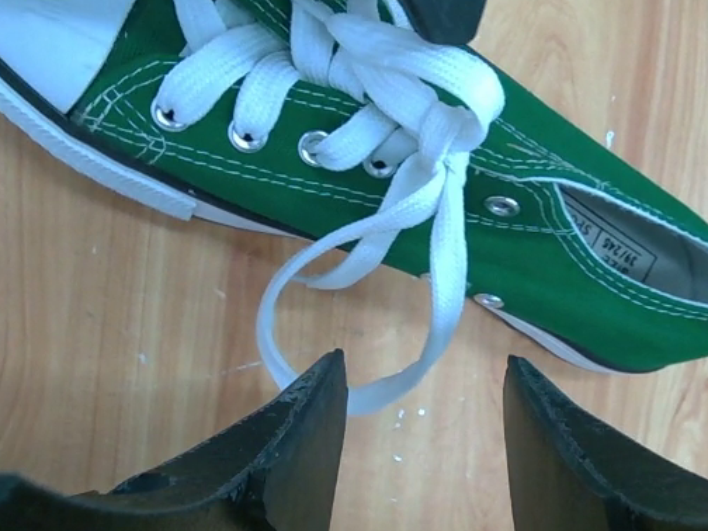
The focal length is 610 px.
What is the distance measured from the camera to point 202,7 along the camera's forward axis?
0.153m

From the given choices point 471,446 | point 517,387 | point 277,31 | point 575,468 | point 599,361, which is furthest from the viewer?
point 471,446

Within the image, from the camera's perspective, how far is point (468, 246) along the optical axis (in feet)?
0.552

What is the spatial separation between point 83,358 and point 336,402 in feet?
0.332

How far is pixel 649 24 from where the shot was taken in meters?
0.236

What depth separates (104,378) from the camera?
7.57 inches

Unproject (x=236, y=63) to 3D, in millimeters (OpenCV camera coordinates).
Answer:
(-27, -48, 152)

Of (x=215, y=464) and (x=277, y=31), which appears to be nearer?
(x=215, y=464)

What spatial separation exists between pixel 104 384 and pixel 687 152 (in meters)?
0.234

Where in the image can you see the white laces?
(387, 59)

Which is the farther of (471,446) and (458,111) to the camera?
(471,446)

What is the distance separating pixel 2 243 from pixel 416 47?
13.3 cm

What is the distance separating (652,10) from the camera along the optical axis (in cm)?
23.7

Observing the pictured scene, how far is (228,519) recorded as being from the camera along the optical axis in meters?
0.062

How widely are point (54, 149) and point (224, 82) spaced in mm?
53

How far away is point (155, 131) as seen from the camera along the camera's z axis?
0.515ft

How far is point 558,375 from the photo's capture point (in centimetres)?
22.5

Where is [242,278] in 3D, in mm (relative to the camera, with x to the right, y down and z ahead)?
(-35, 5, 201)
